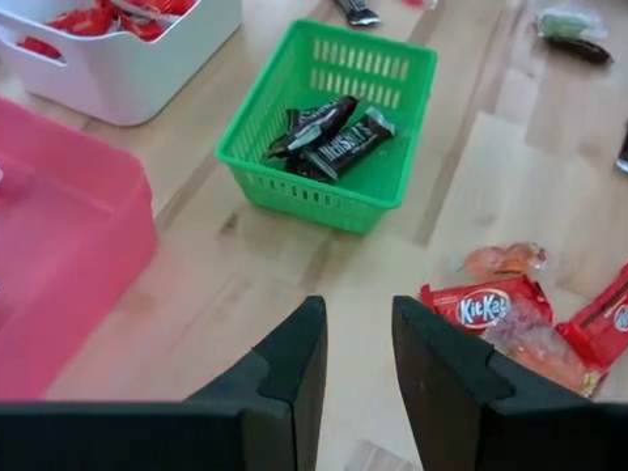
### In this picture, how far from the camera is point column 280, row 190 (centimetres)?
Point column 280, row 190 sits about 25.9 centimetres away.

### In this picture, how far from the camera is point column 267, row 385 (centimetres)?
It's 6.2 centimetres away.

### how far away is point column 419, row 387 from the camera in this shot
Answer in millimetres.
83 millimetres or so.

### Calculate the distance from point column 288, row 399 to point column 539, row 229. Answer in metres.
roughly 0.296 metres

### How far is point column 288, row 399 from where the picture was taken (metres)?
It's 0.059 metres away.

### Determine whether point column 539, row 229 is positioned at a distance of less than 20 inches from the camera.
Yep.

